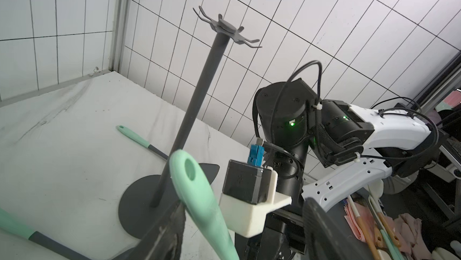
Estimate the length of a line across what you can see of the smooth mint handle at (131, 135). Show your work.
True size ≈ 10.5 cm
Endpoints: (117, 125), (148, 146)
Size in pixels = √((148 - 117)² + (146 - 125)²) = 37 px
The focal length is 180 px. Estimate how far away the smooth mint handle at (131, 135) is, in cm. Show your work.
Depth = focal length · true size / size in pixels = 180 · 10.5 / 37 = 51.1 cm
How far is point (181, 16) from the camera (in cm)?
61.9
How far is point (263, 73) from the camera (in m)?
0.634
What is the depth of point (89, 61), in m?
0.652
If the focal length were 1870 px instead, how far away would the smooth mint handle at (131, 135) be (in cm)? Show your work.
Depth = focal length · true size / size in pixels = 1870 · 10.5 / 37 = 530.7 cm
